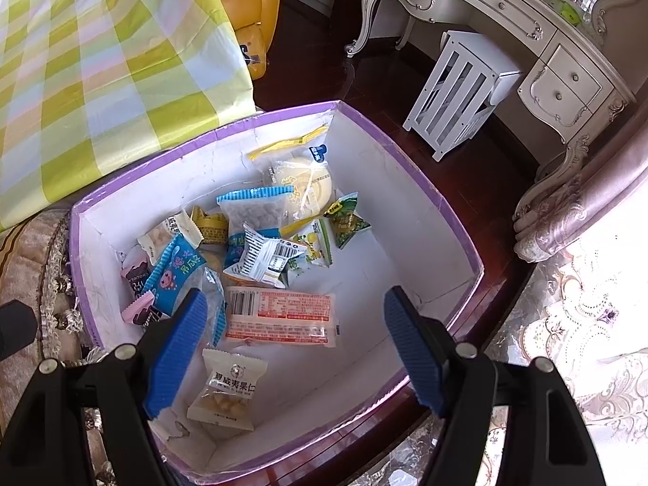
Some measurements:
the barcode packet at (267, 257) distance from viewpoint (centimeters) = 25.5
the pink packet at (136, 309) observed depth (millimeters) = 234
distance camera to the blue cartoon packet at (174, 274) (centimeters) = 25.0
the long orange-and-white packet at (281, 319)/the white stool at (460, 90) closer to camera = long orange-and-white packet
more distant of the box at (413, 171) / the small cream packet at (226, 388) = box
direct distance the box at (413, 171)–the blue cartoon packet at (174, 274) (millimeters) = 253
